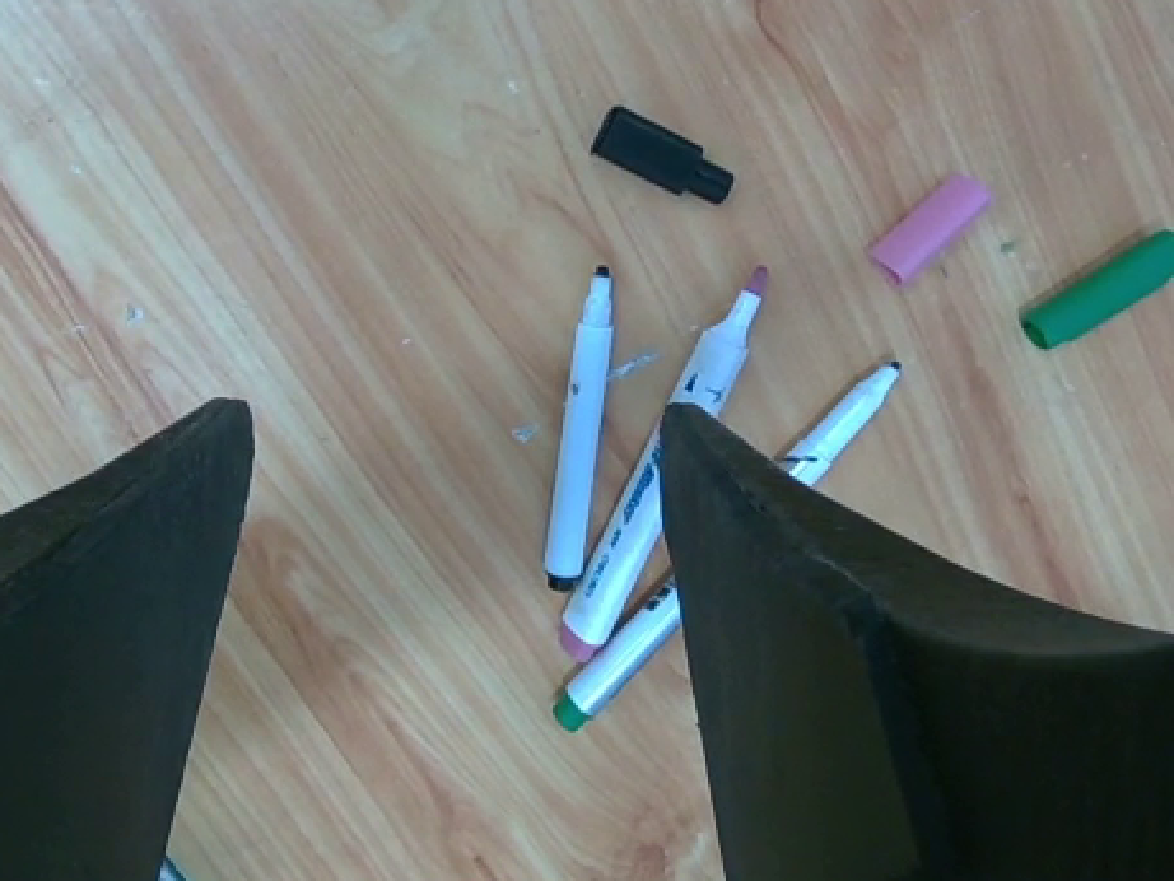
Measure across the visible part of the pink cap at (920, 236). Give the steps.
Actual size ≈ 3.3 cm
Edge pixels: (882, 272), (982, 181)
Apparent size = sqrt((982 - 882)^2 + (272 - 181)^2) = 135 px
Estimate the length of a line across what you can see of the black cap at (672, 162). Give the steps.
Actual size ≈ 3.5 cm
Edge pixels: (601, 127), (729, 191)
Apparent size = sqrt((729 - 601)^2 + (191 - 127)^2) = 143 px
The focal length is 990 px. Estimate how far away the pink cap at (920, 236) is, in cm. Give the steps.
Depth = focal length * actual size / apparent size = 990 * 3.3 / 135 = 24.2 cm
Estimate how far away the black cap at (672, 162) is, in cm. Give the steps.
Depth = focal length * actual size / apparent size = 990 * 3.5 / 143 = 24.2 cm
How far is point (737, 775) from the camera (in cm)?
10.5
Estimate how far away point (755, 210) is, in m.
0.25
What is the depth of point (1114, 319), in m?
0.26
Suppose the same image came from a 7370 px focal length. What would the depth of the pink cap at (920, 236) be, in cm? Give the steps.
Depth = focal length * actual size / apparent size = 7370 * 3.3 / 135 = 180.2 cm
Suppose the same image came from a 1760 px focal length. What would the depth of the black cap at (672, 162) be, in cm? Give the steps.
Depth = focal length * actual size / apparent size = 1760 * 3.5 / 143 = 43.1 cm
